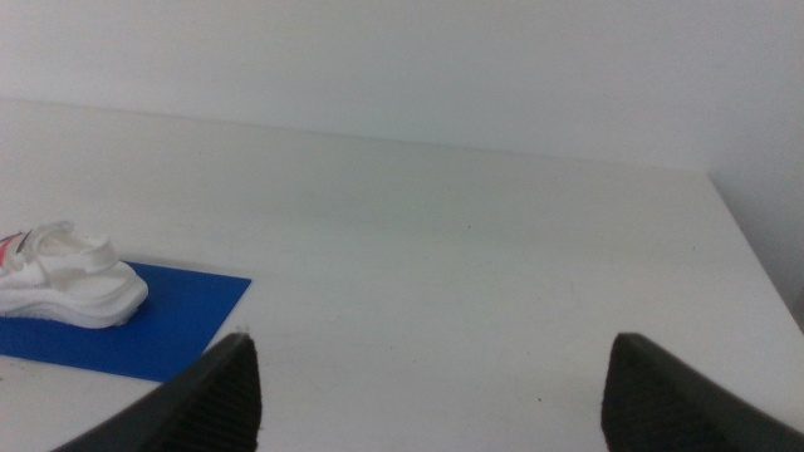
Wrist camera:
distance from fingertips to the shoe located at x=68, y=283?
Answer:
Roughly 12.4 inches.
